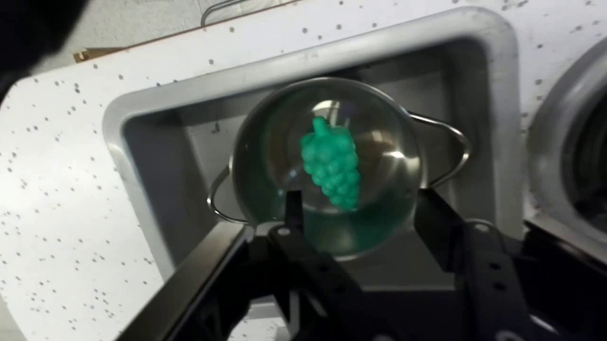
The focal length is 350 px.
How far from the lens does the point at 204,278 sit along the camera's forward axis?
3.83 inches

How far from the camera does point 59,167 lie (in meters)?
0.254

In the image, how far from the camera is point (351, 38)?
188mm

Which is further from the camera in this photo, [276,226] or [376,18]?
[376,18]

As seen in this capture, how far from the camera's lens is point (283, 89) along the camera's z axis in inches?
8.30

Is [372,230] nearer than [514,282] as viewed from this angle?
No

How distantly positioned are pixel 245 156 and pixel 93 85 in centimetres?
10.8

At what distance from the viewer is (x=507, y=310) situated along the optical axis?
3.05 inches

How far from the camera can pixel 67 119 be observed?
9.40 inches

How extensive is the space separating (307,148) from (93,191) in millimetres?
162

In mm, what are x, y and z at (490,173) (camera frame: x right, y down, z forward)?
(113, 1, 209)

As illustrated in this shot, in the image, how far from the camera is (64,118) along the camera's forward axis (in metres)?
0.239

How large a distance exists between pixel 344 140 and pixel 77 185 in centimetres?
19.9

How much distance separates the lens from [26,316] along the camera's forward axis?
31.6 centimetres

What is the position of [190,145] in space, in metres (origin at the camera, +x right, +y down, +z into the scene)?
(-0.097, -0.022, 0.302)

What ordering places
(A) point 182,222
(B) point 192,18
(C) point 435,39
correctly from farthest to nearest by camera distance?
(B) point 192,18, (A) point 182,222, (C) point 435,39

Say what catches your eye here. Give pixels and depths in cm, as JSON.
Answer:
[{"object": "round two-handled pot", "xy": [389, 203], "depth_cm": 24.7}, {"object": "grey sink", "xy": [504, 118], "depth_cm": 19.3}]

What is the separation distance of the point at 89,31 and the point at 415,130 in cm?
85.9
